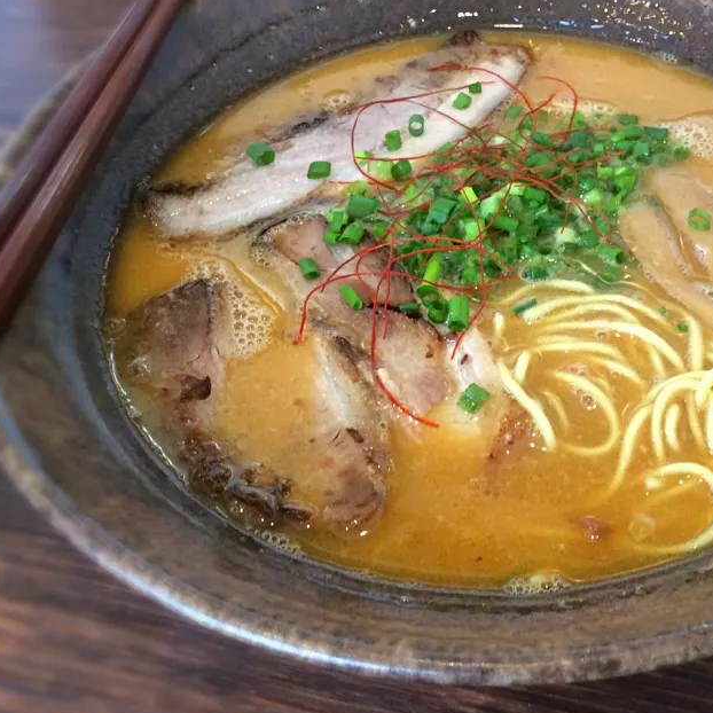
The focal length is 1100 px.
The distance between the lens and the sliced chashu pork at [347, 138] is 24.4 centimetres.
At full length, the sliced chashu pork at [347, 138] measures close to 9.0 centimetres.
